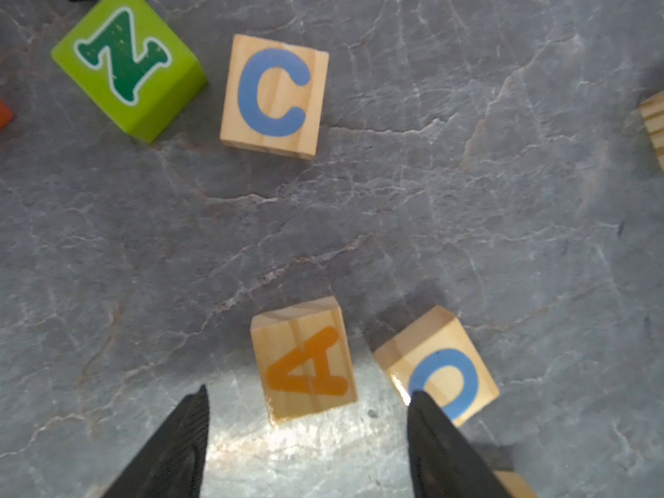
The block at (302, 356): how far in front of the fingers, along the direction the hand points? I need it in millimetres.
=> 17 mm
